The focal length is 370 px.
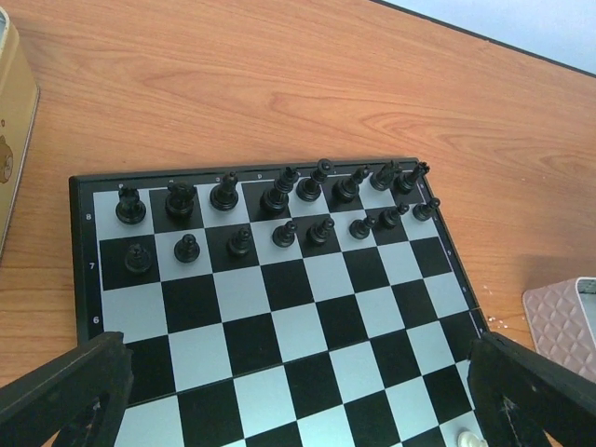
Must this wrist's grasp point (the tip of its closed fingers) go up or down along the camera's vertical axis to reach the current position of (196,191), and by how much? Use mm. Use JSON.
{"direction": "up", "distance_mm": 58}

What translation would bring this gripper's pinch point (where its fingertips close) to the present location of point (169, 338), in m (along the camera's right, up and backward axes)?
(-0.074, -0.030, -0.113)

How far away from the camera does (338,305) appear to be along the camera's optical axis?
0.250 metres

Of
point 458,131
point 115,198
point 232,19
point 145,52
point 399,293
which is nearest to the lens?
point 115,198

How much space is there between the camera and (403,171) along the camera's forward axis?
322 mm

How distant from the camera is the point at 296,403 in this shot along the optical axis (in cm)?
21.5

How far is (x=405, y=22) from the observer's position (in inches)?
17.64

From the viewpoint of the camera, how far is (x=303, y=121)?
0.328 metres

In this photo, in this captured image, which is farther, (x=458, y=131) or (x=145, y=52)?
(x=458, y=131)

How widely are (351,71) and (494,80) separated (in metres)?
0.217

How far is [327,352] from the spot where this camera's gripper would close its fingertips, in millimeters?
148

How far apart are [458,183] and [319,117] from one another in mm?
154

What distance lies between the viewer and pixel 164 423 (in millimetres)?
191

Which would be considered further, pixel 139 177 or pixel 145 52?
pixel 145 52

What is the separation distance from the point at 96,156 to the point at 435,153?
1.005 feet

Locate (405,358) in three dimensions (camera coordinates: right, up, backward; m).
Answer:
(0.076, -0.093, -0.250)

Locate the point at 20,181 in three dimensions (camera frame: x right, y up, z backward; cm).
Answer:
(-17.6, 2.8, -23.1)

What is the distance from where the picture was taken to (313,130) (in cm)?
32.8

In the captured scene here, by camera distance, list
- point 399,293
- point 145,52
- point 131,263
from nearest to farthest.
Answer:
point 131,263
point 399,293
point 145,52

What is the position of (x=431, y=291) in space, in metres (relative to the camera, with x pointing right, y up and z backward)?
(0.105, -0.052, -0.280)

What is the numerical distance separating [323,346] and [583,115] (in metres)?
0.521

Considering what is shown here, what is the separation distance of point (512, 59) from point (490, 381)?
1.825ft

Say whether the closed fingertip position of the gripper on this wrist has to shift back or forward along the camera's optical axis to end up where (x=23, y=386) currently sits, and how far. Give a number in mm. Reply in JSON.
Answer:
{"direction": "back", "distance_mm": 31}

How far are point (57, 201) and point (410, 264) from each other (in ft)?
0.830

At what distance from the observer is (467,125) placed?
407 millimetres

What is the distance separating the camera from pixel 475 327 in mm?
280
